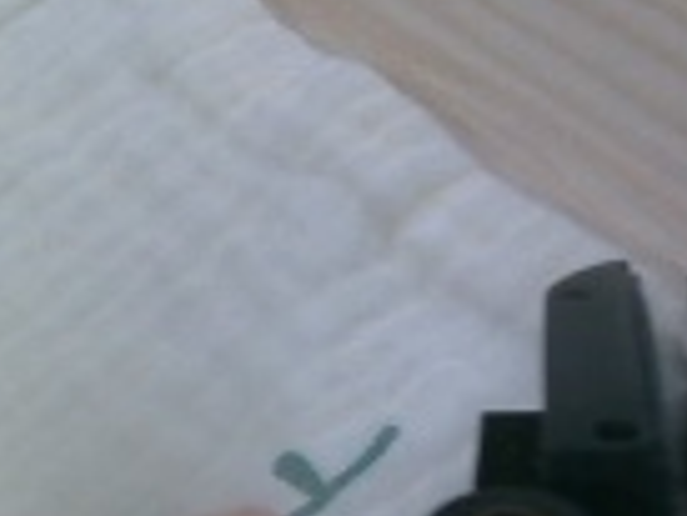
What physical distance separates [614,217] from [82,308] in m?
0.063

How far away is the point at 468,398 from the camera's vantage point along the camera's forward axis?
111mm

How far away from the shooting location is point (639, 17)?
13.5cm

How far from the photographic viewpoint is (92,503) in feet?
0.406

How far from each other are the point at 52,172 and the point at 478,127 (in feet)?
0.181

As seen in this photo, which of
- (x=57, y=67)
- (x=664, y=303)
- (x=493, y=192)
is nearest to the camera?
(x=664, y=303)

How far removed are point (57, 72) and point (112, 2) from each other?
1.3cm

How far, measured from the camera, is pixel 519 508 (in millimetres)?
69

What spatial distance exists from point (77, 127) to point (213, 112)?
18 millimetres

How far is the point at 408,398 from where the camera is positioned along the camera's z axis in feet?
0.388

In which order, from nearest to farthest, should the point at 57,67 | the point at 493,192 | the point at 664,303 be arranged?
the point at 664,303 < the point at 493,192 < the point at 57,67

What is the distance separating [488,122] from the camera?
13.3 cm

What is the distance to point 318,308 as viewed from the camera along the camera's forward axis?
0.418 ft

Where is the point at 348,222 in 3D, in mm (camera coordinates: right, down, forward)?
(1, -4, 132)

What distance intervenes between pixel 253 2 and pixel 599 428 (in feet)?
0.321

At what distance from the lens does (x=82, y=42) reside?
0.525 ft

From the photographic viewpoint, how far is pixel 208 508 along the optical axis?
11.9cm

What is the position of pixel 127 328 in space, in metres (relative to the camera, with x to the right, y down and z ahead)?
(-0.024, 0.008, 0.134)

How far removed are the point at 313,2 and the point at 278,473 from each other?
0.066 meters

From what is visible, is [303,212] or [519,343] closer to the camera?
[519,343]

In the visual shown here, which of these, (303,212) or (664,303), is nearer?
(664,303)

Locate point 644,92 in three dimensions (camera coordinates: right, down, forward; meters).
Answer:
(0.037, -0.020, 0.129)
